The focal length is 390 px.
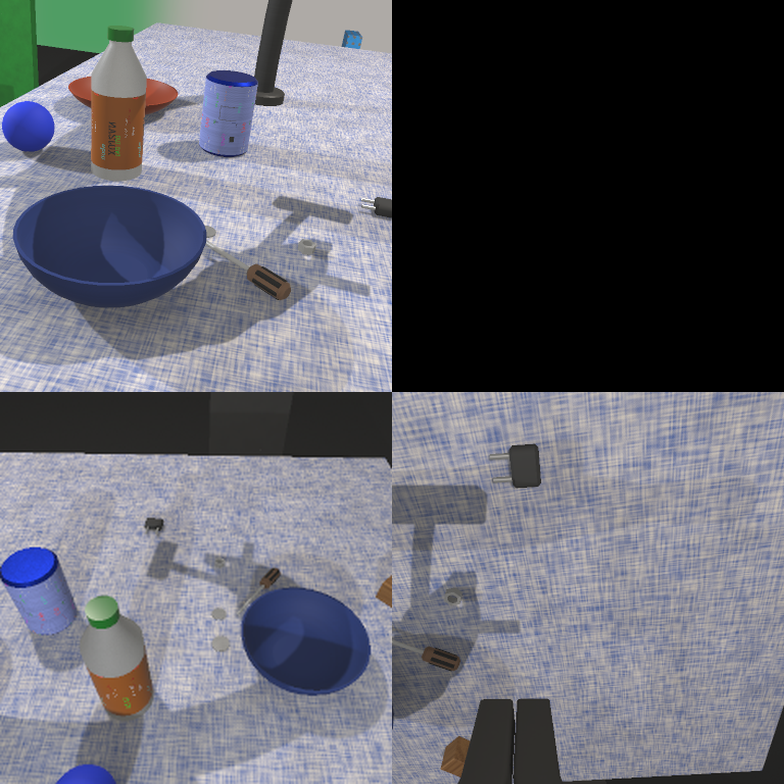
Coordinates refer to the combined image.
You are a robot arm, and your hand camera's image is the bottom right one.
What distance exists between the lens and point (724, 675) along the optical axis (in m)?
0.487

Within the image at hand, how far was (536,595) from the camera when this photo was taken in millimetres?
397

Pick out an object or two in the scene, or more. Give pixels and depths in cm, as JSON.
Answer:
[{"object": "plug", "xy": [522, 466], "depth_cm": 30.4}, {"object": "cube", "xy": [455, 756], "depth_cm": 50.9}, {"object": "screwdriver", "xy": [428, 652], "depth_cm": 41.6}, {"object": "nut", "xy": [451, 599], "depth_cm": 38.8}]

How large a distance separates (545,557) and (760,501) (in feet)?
0.637

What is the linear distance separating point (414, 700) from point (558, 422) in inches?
15.20

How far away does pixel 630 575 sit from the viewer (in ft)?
1.283

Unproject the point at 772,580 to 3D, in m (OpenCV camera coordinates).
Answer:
(0.179, -0.007, 0.407)

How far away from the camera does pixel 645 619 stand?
427 mm

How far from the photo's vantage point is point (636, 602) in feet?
1.351

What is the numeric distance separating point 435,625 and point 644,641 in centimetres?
23.1

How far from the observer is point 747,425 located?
0.315 metres

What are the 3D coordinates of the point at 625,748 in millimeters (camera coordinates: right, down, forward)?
(52, 230, 570)

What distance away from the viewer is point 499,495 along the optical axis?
1.084ft

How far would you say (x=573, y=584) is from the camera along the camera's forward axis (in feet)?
1.286
